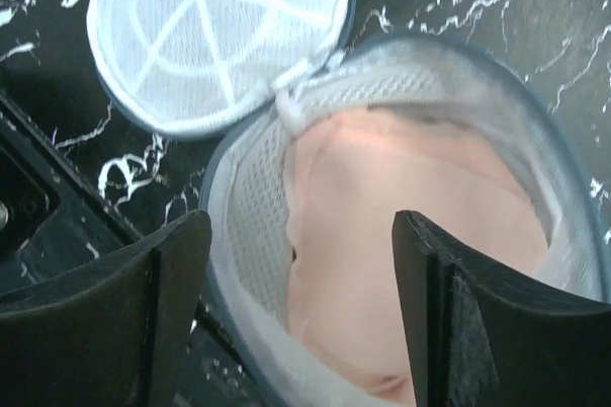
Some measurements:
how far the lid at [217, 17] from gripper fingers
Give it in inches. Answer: 6.0
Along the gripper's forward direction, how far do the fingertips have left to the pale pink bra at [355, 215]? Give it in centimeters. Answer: 5.2
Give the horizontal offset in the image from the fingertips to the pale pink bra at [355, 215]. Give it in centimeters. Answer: right by 2.6
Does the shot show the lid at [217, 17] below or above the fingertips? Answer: above
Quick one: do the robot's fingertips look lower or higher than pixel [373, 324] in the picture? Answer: higher
